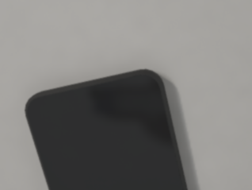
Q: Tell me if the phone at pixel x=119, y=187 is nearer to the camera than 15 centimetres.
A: no
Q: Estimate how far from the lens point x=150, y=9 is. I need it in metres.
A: 0.19
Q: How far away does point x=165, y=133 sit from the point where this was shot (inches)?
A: 8
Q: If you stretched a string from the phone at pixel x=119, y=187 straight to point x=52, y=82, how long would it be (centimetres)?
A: 7
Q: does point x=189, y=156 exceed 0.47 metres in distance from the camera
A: no
